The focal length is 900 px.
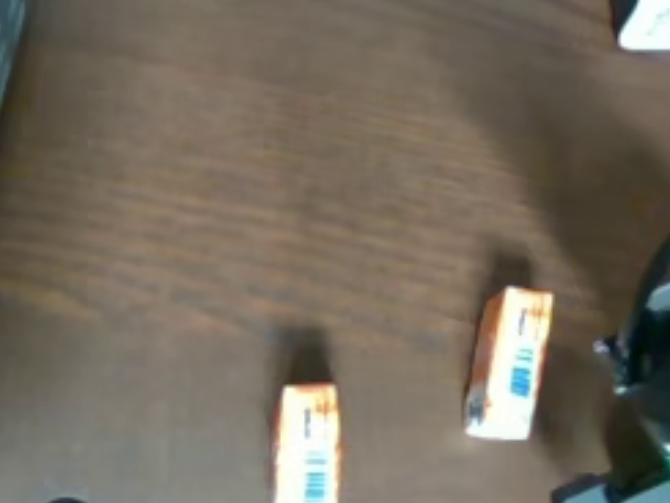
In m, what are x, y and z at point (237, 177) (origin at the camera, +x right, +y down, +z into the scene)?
(-0.051, -0.040, 0.496)

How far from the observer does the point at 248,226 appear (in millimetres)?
492

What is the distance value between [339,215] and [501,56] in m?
0.142

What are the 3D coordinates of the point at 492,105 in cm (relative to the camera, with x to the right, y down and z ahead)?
(9.5, -8.7, 52.4)

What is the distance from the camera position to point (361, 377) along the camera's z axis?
1.584 feet

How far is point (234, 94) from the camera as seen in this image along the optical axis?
50.5cm

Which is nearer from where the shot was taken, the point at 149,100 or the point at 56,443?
the point at 56,443

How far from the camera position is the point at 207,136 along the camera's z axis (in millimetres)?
499

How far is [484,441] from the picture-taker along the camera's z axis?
484mm

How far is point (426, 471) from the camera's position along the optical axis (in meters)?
0.477

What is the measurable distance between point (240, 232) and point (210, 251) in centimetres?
1.9

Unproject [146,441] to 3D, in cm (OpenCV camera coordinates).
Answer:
(-9.3, 9.5, 46.4)

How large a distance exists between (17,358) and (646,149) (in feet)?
1.220

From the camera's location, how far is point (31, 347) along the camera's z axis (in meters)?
0.466

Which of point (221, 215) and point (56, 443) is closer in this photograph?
point (56, 443)

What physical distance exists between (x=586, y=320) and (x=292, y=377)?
171 mm

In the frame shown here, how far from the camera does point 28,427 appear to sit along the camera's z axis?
18.06 inches

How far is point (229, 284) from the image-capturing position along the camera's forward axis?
48.4cm

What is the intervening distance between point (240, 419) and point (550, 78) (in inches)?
10.60

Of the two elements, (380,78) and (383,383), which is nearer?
(383,383)

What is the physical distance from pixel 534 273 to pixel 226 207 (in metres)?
0.176
